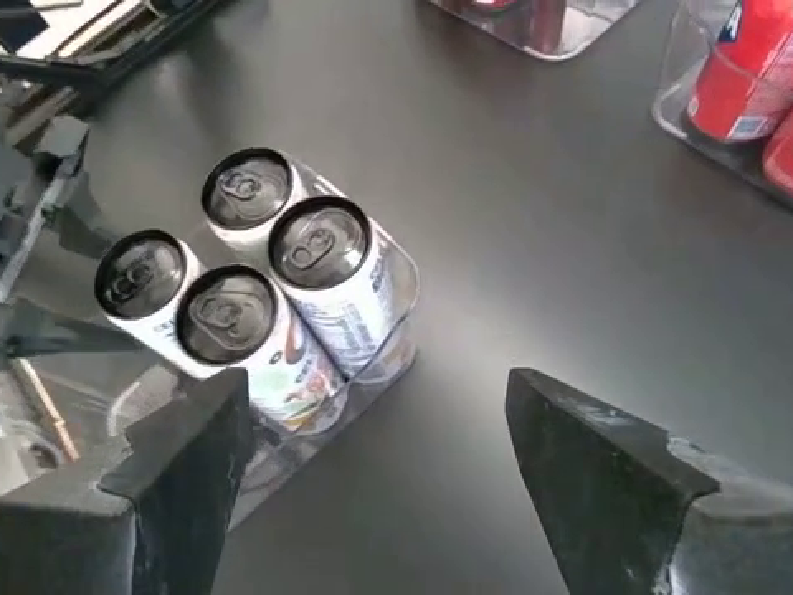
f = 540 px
**Question:** The gripper needs to line up with the red can at pixel [778, 33]; what side-to-side move does that take? Use cm. Number only. Positive means left.
**Answer:** -26.1

**Question:** Vertical offset of the red can at pixel [778, 33] w.r.t. gripper axis, gripper frame. Use cm. Number only. Positive means up.
**Answer:** 9.5

**Question:** How far to the left or right of where the gripper is pointing is the silver can at pixel [327, 248]? Use cm. Number only. Positive means left.
**Answer:** 1.1

**Question:** How far away does the red can at pixel [778, 33] sit from the point where this was shot? Use cm. Number only.
**Answer:** 32.2

